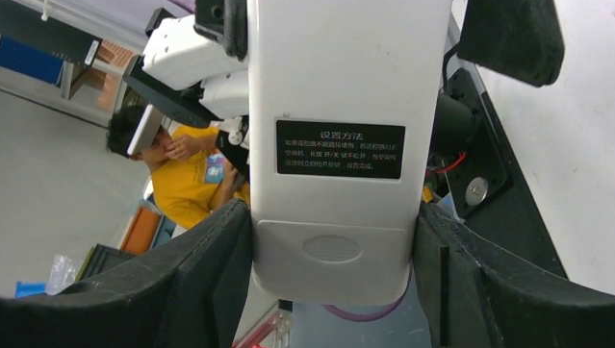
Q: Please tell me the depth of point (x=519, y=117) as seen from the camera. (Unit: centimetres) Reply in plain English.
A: Point (x=519, y=117) lies at roughly 39.6 centimetres from the camera.
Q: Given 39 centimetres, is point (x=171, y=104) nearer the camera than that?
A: no
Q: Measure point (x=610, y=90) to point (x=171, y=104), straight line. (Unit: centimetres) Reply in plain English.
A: The Euclidean distance from point (x=610, y=90) to point (x=171, y=104) measures 44.5 centimetres.
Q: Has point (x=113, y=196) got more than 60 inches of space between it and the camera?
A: yes
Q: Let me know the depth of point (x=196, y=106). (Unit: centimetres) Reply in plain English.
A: From the lens, point (x=196, y=106) is about 51.5 centimetres away.
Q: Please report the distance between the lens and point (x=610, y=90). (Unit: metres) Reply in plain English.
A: Point (x=610, y=90) sits 0.309 metres from the camera.
